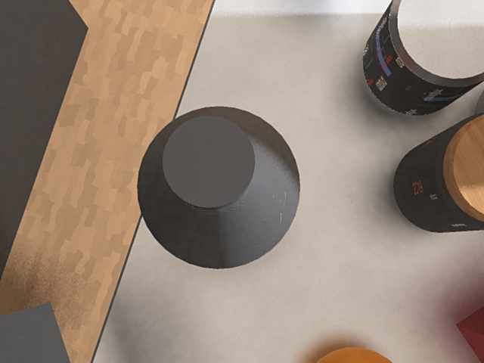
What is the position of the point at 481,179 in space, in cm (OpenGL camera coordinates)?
(12.3, 0.1, -41.7)

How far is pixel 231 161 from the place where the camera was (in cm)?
26.3

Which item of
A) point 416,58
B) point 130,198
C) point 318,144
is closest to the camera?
point 416,58

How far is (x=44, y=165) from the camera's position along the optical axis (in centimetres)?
133.9

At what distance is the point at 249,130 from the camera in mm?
354

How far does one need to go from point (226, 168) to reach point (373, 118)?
1.059 ft

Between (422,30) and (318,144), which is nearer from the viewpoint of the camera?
(422,30)

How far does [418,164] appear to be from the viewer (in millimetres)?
483

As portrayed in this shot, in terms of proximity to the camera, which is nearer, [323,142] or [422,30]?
[422,30]

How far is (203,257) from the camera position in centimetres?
36.4

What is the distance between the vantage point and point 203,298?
21.98 inches

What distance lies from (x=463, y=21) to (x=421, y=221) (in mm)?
133

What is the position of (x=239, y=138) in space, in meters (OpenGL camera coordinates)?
(-0.001, 0.014, -0.264)

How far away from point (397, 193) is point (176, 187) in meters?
0.310

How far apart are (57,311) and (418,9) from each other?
99.6cm

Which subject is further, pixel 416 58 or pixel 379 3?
pixel 379 3

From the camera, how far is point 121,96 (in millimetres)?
1348

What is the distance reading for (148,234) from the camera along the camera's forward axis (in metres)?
0.562

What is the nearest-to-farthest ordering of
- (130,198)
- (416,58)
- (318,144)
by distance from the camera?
1. (416,58)
2. (318,144)
3. (130,198)

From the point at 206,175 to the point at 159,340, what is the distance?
0.317 metres

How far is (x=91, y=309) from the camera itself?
1.320 m

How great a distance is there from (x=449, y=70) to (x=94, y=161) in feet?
3.123

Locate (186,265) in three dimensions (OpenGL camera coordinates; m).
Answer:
(-0.038, -0.058, -0.560)
